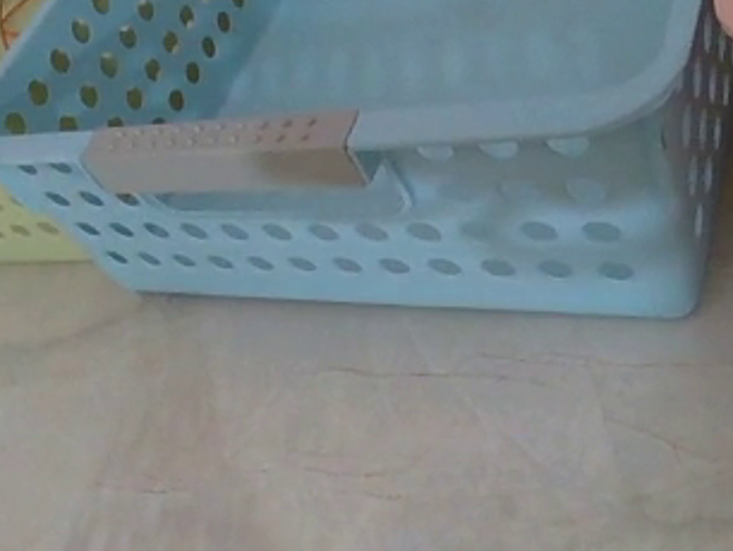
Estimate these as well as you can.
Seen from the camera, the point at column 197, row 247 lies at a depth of 0.278m.
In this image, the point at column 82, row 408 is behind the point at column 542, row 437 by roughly 0.071m.
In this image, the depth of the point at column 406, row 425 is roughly 0.249m.
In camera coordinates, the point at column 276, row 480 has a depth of 0.254m.
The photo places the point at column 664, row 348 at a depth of 0.233m.
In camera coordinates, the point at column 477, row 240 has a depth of 0.229m.
